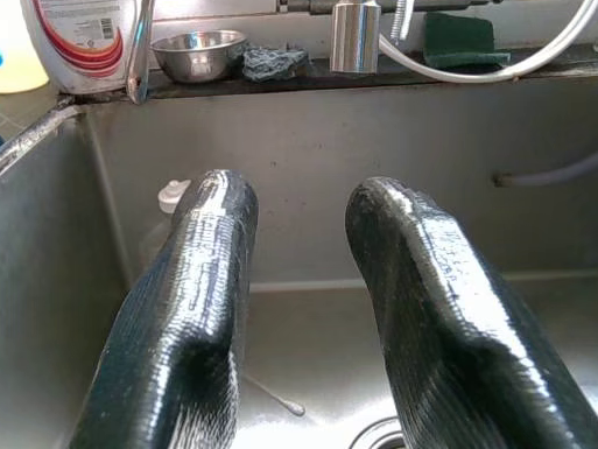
I need the width of the small bowl at pixel (197, 57).
Answer:
My estimate is 2.9 inches.
